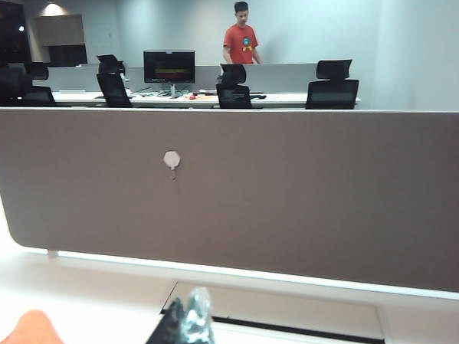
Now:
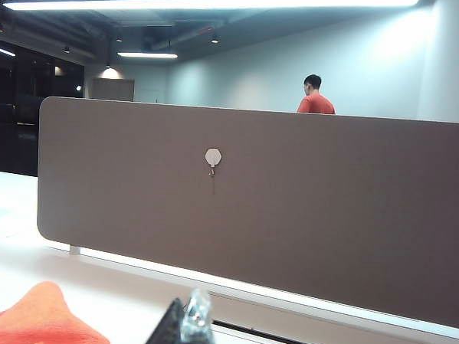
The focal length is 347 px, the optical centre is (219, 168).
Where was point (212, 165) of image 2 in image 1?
[172, 167]
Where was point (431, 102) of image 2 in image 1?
[393, 14]
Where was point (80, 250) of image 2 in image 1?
[58, 252]
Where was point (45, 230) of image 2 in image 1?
[20, 238]
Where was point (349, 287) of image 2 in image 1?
[309, 263]
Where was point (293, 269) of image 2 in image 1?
[260, 252]
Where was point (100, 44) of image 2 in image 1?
out of view
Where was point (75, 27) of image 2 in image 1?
out of view
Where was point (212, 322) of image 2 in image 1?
hidden
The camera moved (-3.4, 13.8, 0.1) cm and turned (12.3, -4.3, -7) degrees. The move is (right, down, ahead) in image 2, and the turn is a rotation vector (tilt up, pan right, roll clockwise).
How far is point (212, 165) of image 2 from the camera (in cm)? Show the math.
Same point in image 1: (172, 167)
Lens distortion: small
With the camera's turn undone = (172, 167) rotated by (-12.3, 4.3, 7) degrees = (193, 238)
Shift in y = 238 - 165 = 73 px
Pixels from centre = 238 - 168 = 70 px
Depth = (focal length * move down - pixels from centre * move ahead) / shift = (347 * 13.8 - 70 * 0.1) / 73 = (4788.6 - 7) / 73 = 4781.6 / 73 = 65.5 cm
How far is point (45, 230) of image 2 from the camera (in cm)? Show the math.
Same point in image 1: (20, 238)
Lens distortion: small
With the camera's turn undone = (20, 238) rotated by (-12.3, 4.3, 7) degrees = (31, 291)
Shift in y = 291 - 230 = 61 px
Pixels from centre = 291 - 168 = 123 px
Depth = (focal length * move down - pixels from centre * move ahead) / shift = (347 * 13.8 - 123 * 0.1) / 61 = (4788.6 - 12.3) / 61 = 4776.3 / 61 = 78.3 cm
